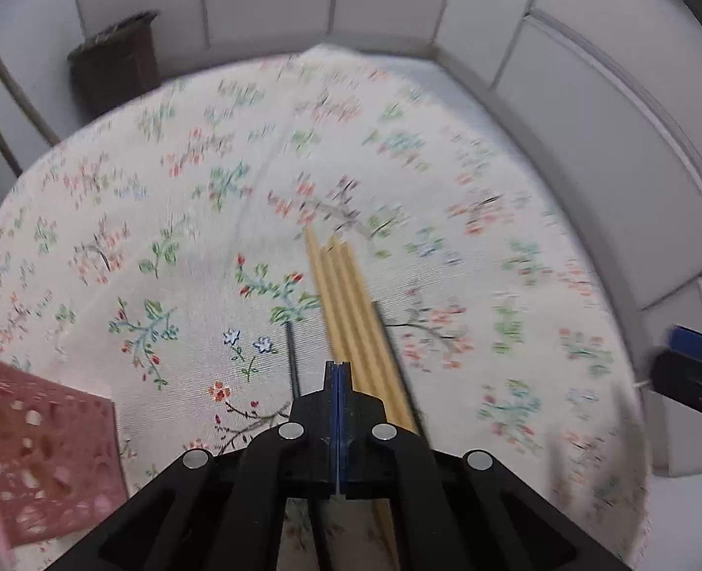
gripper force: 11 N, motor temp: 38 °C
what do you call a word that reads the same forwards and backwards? It's called a palindrome.
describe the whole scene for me A black gripper points at a round table covered with a pale floral cloth, where several tan sticks and a couple of dark ones lie side by side. A pink perforated basket sits at the left edge, and a dark bin-like object stands in the back corner. Light-coloured panels surround the table, and a blurry black and blue object pokes in from the right.
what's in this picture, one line A black gripper over tan and dark thin sticks on a flower-patterned tablecloth, with a pink holed basket off to the left.
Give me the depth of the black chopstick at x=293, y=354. 152 millimeters
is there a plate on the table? No, no plate in view.
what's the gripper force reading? The gripper force reads 11 N.
